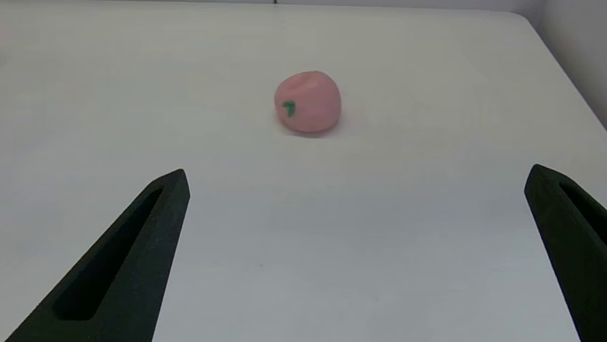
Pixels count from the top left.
the peach grasp width (centimetres): 6.3
